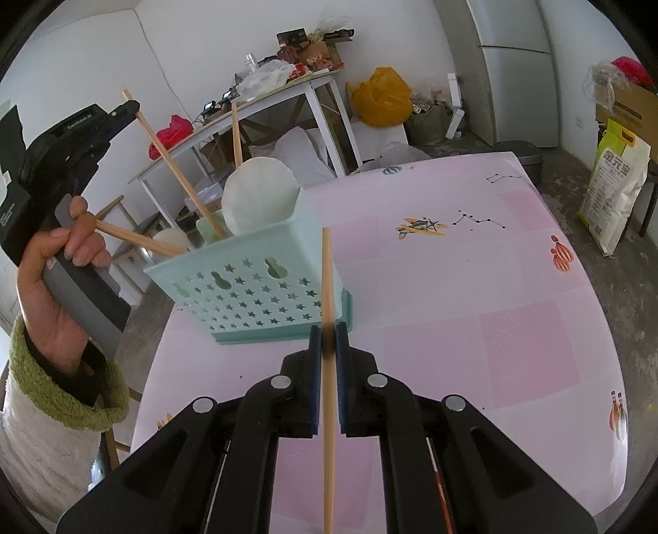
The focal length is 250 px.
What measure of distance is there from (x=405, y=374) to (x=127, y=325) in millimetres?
1897

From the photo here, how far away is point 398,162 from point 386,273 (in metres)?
1.06

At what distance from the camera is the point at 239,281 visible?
21.2cm

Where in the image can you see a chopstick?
[172,166]

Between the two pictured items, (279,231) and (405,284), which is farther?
(405,284)

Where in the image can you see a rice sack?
(617, 185)

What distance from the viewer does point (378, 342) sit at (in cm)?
23.4

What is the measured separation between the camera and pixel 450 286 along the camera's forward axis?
0.808 feet

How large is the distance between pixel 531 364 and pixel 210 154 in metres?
2.09

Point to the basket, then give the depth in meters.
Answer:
(251,284), 0.213 meters

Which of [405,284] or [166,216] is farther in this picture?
[166,216]

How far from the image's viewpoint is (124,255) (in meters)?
1.17

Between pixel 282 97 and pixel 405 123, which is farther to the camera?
pixel 405 123

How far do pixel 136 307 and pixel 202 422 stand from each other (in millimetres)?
1967

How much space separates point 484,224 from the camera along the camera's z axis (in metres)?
0.28

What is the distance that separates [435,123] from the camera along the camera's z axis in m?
1.44

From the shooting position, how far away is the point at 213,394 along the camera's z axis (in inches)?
9.79

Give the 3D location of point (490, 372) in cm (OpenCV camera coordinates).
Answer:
(14.0, 8.6, 16.9)

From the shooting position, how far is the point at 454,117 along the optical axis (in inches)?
56.76

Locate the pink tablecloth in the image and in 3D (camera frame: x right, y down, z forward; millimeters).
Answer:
(494, 288), at (175, 17, 221)

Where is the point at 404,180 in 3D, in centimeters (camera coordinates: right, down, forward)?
(14.3, -16.5, 42.4)
